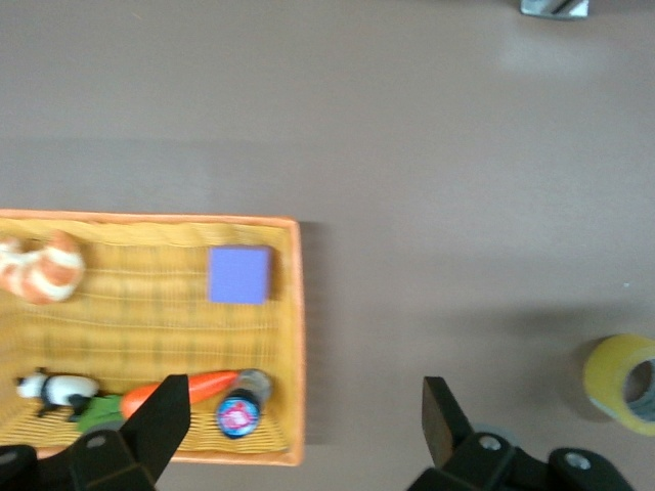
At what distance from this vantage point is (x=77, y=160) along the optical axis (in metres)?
0.495

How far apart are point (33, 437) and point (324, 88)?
21.48 inches

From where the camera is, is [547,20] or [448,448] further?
[547,20]

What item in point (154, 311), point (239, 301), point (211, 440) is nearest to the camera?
point (239, 301)

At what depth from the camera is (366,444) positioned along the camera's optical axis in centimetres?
51.6

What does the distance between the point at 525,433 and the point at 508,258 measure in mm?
233

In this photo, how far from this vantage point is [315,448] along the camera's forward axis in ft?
1.690

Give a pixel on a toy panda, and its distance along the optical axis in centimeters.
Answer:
(57, 390), 47.5 centimeters

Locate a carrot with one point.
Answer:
[194, 388]

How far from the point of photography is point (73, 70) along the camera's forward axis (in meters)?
0.489

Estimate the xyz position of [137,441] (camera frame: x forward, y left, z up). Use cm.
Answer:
(11.4, 5.6, -5.6)

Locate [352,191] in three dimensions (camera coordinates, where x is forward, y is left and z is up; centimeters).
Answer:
(49.9, -2.7, 7.3)

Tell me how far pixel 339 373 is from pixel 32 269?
385mm

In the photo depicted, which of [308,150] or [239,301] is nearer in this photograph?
[239,301]

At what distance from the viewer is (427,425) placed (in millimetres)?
144

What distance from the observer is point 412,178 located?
499 millimetres

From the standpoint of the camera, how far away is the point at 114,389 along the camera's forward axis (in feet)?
1.653

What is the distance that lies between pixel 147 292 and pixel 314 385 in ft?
0.798

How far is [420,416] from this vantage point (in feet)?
1.688
